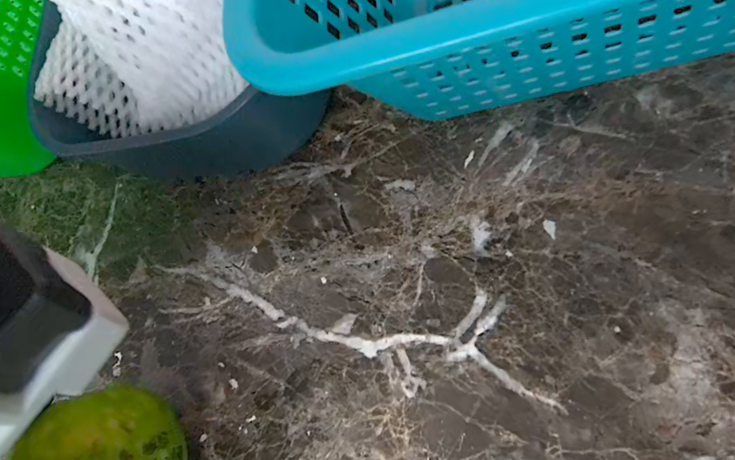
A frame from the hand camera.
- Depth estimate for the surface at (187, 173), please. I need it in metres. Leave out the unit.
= 0.328
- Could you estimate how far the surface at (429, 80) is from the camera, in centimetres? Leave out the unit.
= 22.7
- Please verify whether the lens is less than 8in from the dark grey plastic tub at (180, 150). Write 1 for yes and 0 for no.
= 0
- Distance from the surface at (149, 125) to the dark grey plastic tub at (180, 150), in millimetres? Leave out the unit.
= 34
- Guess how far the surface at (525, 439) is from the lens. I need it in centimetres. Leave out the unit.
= 23.3
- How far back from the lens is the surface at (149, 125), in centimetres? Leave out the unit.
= 30.4
